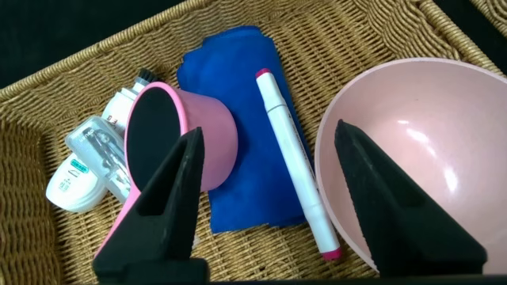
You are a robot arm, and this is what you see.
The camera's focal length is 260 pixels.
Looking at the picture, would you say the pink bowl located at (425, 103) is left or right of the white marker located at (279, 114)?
right

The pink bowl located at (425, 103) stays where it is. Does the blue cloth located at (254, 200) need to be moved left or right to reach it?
right

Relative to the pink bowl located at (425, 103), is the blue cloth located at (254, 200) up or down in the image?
down

